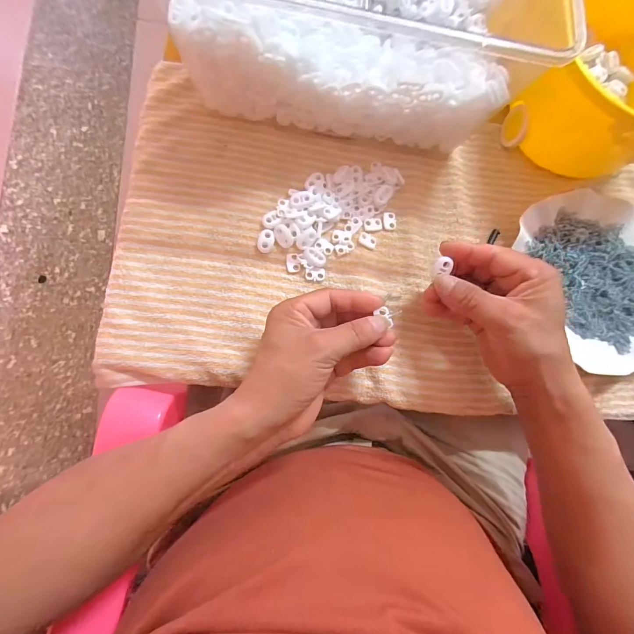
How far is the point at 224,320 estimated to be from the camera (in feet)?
1.03

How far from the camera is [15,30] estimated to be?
1.04m

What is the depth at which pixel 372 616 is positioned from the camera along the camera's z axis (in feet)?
0.68

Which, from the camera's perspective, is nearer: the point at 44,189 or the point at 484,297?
the point at 484,297

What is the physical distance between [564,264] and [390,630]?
1.129ft

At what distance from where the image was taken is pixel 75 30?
906mm

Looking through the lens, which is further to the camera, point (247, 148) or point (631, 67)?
point (631, 67)

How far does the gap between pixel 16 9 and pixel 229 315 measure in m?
1.37

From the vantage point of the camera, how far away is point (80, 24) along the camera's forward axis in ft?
2.98

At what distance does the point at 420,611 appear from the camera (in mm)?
211

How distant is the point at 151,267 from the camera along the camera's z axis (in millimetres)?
317

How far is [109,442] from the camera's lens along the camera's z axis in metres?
0.29

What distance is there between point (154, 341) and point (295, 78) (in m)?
0.25

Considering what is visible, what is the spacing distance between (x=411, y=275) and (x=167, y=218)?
0.780 feet

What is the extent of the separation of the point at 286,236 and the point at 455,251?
0.488 ft

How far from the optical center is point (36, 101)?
0.86 metres

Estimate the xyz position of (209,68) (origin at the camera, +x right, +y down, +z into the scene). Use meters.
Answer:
(-0.086, -0.200, 0.282)

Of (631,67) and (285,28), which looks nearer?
(285,28)

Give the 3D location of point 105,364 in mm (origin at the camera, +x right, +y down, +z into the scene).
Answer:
(-180, 40, 299)

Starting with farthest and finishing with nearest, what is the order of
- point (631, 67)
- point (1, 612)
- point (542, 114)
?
point (631, 67) → point (542, 114) → point (1, 612)

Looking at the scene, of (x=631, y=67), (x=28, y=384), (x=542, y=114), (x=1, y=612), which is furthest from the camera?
(x=28, y=384)

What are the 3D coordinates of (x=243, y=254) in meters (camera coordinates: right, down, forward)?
(-0.068, -0.058, 0.329)

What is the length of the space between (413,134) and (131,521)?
1.291 ft
